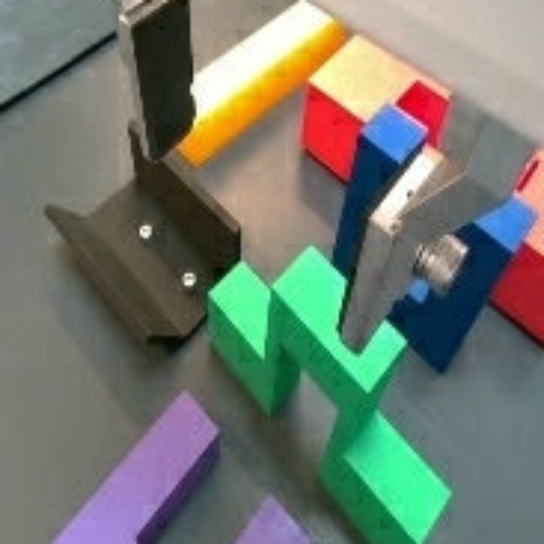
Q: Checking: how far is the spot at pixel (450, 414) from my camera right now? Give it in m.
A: 0.317
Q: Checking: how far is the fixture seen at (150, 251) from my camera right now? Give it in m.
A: 0.353
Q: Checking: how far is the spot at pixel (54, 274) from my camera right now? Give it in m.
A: 0.345
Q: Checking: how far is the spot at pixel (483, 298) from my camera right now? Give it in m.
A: 0.278
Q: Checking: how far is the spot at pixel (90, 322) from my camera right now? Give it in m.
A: 0.328
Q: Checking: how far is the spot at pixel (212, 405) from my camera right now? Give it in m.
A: 0.305
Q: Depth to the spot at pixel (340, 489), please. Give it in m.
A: 0.271
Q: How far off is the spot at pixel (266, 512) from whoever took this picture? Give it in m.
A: 0.247
